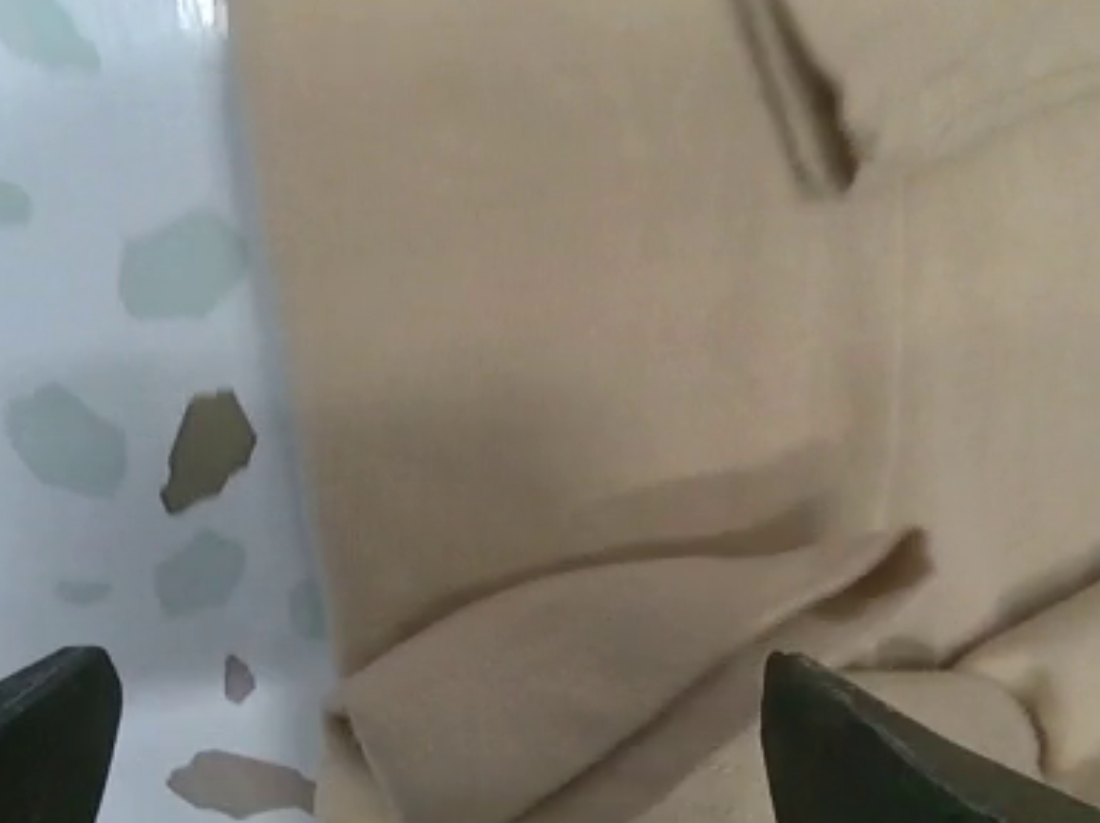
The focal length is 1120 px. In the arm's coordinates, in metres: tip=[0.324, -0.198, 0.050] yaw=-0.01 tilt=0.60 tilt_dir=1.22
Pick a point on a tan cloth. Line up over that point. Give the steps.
Tan cloth: pixel (665, 400)
Spot straight below the gripper: (397, 588)
Gap right in the picture ≈ 0.044 m
Gap up in the picture ≈ 0.029 m
Picture right, in the arm's axes = (cos(yaw), sin(yaw)) = (cos(-0.01), sin(-0.01)) = (1.000, -0.010)
Picture up, in the arm's axes = (-sin(yaw), cos(yaw)) = (0.010, 1.000)
Move = gap right * picture right + gap up * picture up = 0.044 * (1.000, -0.010) + 0.029 * (0.010, 1.000) = (0.044, 0.029) m
Target = tip + move = (0.324, -0.198) + (0.044, 0.029) = (0.368, -0.169) m
Length of the move = sqrt(0.044^2 + 0.029^2) = 0.053 m
Lined up before moving (within 0.02 m)? 0.053 >= 0.02, so no
